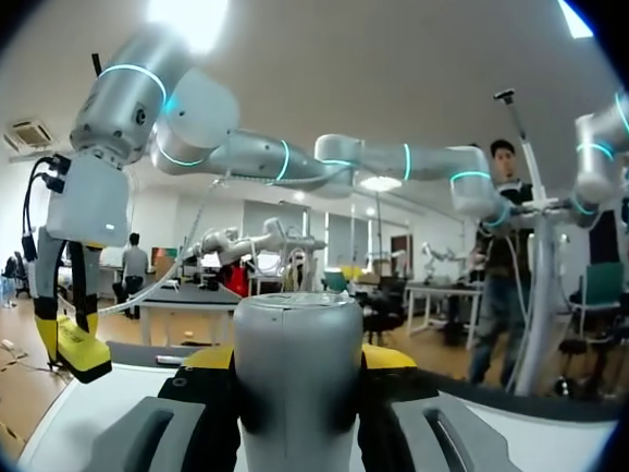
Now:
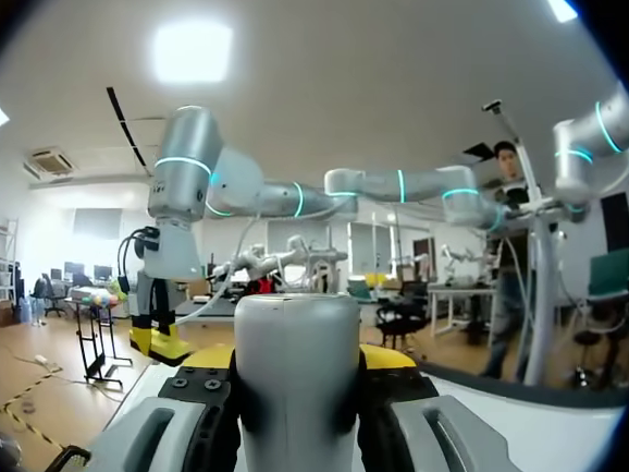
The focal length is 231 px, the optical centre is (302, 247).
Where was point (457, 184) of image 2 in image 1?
[469, 166]
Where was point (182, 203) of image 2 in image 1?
[110, 123]
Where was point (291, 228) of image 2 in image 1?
[268, 212]
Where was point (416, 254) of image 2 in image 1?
[393, 250]
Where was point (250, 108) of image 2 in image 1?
[237, 83]
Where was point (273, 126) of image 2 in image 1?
[259, 105]
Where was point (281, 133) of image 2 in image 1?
[266, 113]
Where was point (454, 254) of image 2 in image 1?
[434, 253]
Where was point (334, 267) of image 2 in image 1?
[311, 256]
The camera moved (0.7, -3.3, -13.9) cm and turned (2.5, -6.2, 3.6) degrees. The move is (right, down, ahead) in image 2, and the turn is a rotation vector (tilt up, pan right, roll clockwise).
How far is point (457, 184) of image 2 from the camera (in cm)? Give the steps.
Match in image 1: (469, 166)
Lens distortion: too large to triangulate
Depth: about 55.4 cm
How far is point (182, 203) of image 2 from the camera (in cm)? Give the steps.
Match in image 1: (110, 123)
Lens distortion: too large to triangulate
Depth: about 28.5 cm
